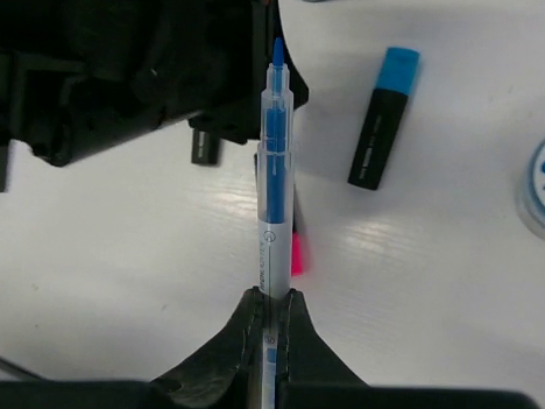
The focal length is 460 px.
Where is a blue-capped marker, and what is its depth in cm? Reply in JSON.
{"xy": [393, 90], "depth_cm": 33.0}
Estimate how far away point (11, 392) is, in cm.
3.4
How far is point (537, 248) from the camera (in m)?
0.303
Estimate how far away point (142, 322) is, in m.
0.417
